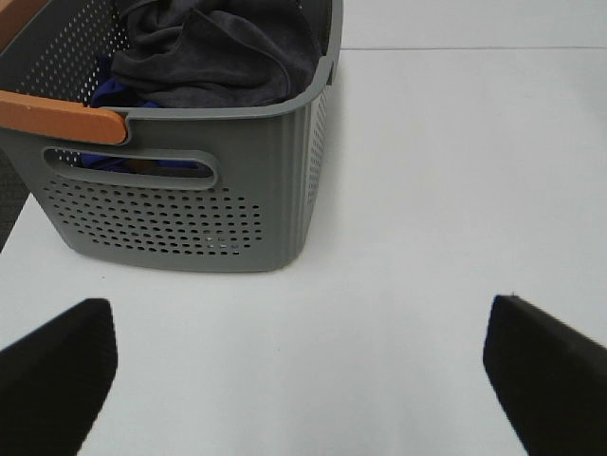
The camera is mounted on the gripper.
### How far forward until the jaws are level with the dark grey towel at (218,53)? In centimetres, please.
Estimated 40.3 centimetres.

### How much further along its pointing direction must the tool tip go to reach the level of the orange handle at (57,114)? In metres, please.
0.185 metres along the approach axis.

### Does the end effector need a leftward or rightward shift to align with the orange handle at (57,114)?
Left, I think.

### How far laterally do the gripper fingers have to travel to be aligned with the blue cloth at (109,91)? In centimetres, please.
19.4 centimetres left, approximately.

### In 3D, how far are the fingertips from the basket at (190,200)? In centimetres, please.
Distance is 24.3 centimetres.

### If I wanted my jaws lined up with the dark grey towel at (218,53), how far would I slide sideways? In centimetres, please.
From here, 7.9 centimetres left.

